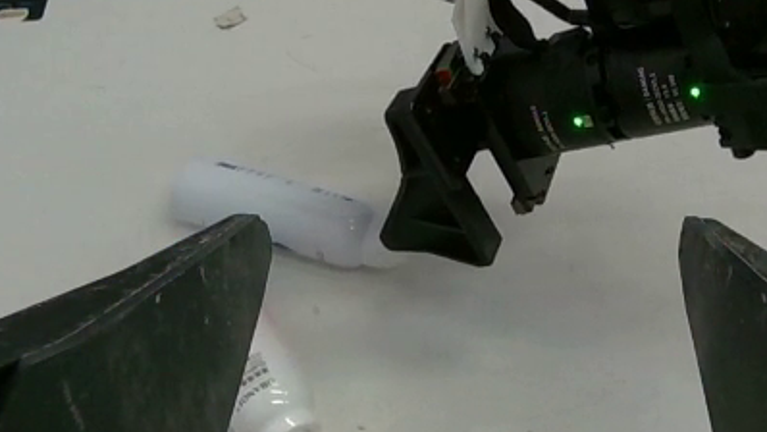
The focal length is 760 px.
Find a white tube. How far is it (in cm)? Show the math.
Location: (326, 226)
Opposite edges: (279, 244), (296, 182)
Size in pixels = sqrt((296 - 279)^2 + (244 - 182)^2) = 64 px
True size: about 4.1 cm
Distance from the camera = focal length * true size / size in pixels = 760 * 4.1 / 64 = 48.7 cm
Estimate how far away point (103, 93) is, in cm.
58.2
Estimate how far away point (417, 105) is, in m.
0.345
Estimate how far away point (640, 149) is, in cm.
59.6
